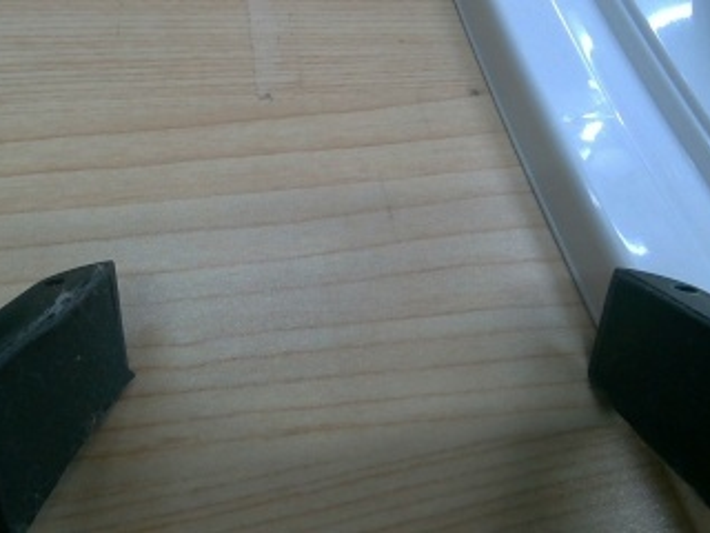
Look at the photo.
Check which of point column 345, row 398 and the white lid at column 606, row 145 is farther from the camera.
the white lid at column 606, row 145
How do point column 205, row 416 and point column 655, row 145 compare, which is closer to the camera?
point column 205, row 416
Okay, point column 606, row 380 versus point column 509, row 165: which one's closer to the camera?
point column 606, row 380
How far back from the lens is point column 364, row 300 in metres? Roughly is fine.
0.11 m
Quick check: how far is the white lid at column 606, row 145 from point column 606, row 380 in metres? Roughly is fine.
0.06 m
